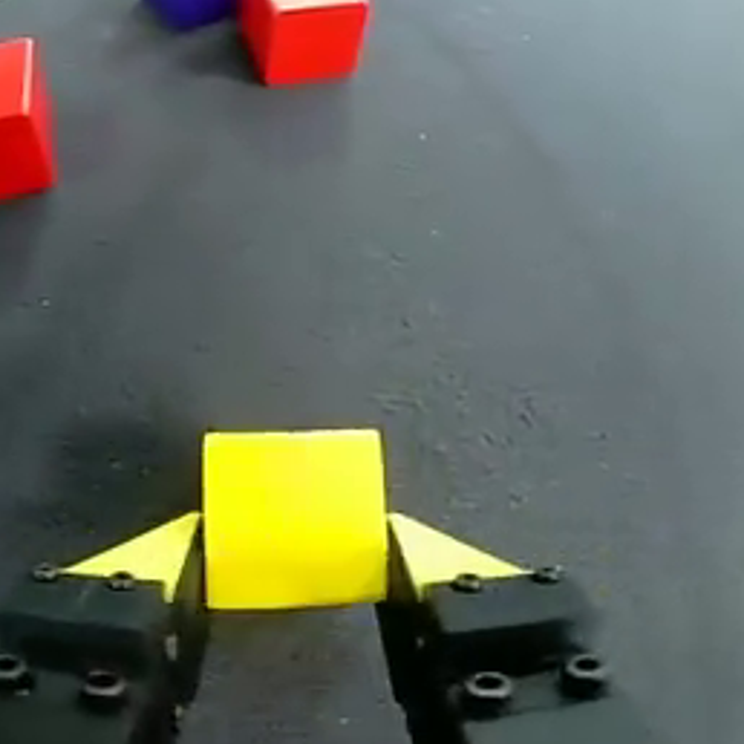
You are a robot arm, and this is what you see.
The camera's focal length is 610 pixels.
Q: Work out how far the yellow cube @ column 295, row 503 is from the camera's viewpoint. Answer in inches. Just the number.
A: 3.8
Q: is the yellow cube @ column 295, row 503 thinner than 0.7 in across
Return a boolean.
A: False
